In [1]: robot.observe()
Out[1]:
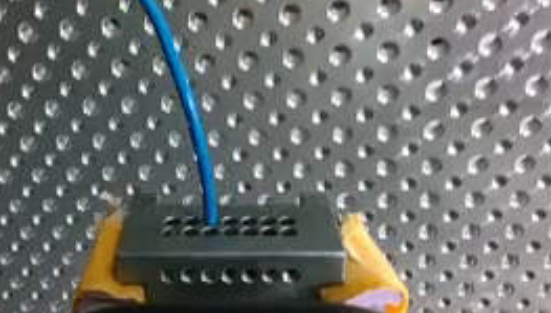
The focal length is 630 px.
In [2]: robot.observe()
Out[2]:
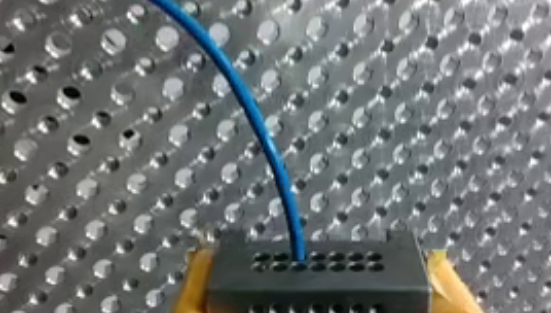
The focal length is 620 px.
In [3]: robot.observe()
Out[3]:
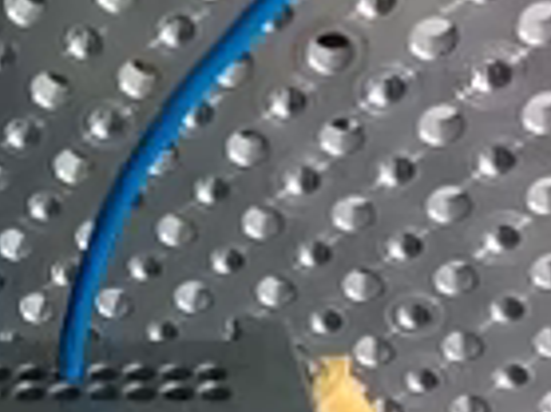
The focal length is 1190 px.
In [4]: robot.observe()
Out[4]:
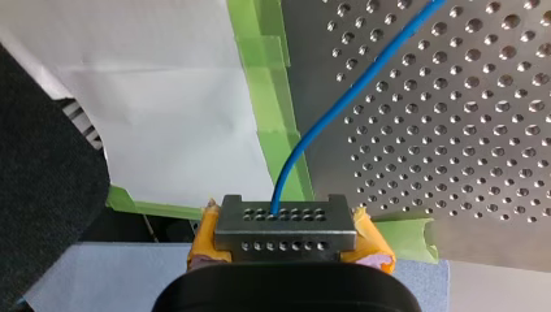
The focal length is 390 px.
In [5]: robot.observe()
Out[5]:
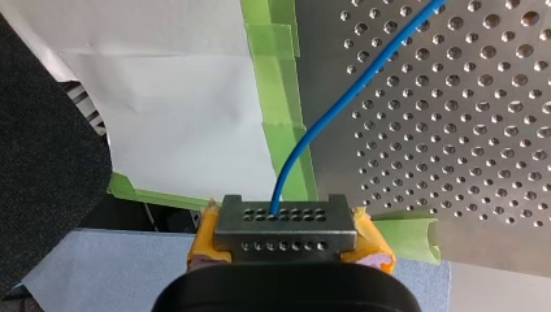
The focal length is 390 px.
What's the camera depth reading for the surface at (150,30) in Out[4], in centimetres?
around 35.0 centimeters
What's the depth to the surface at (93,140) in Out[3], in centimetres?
around 26.3 centimeters
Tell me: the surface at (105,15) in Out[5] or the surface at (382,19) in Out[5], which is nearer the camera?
the surface at (382,19) in Out[5]
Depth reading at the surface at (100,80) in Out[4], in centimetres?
around 43.7 centimeters
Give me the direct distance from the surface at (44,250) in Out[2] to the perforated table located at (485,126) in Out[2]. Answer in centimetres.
around 20.7 centimeters
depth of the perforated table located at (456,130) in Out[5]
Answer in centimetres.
around 29.5 centimeters
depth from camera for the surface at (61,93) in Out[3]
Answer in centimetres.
around 25.8 centimeters
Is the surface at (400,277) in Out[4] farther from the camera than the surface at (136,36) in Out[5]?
yes
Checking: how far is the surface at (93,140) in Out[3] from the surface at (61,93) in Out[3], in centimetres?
around 1.3 centimeters
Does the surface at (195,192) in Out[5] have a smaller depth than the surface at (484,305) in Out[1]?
no
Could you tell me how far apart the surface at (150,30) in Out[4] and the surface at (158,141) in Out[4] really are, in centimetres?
around 13.7 centimeters
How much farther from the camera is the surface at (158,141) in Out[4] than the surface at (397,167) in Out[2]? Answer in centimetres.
16.1 centimeters
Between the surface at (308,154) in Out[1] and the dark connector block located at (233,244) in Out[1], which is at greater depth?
the surface at (308,154) in Out[1]
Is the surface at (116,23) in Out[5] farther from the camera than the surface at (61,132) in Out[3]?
yes
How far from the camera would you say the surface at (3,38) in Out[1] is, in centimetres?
around 28.3 centimeters
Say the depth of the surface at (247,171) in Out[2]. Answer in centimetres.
around 27.5 centimeters
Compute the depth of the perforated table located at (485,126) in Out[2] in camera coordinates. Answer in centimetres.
around 28.8 centimeters
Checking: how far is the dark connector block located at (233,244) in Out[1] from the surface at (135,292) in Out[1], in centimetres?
around 2.0 centimeters
